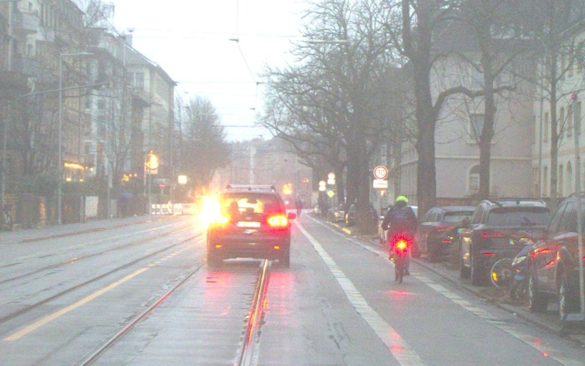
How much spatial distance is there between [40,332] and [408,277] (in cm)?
1642

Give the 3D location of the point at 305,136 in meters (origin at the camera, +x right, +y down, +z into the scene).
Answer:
(0.56, -1.94, 75.33)

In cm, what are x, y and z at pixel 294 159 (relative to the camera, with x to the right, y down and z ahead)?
(9, -101, 7560)

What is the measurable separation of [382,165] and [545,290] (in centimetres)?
4896

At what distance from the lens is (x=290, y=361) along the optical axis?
16613 mm

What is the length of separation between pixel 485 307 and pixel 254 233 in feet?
33.0

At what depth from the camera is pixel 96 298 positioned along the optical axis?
84.7 ft

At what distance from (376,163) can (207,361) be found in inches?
2332

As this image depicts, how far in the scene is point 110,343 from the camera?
1798 centimetres

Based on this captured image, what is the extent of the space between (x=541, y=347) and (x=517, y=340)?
0.59m

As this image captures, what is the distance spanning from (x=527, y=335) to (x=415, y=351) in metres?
4.44

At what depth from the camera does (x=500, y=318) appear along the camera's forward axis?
1017 inches

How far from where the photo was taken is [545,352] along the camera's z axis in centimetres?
1976

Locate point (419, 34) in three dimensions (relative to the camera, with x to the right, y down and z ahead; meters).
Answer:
(3.92, -4.53, 54.36)

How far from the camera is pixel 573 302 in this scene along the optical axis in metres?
23.6

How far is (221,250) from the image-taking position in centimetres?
3786

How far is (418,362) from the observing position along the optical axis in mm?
17315

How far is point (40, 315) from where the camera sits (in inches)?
870
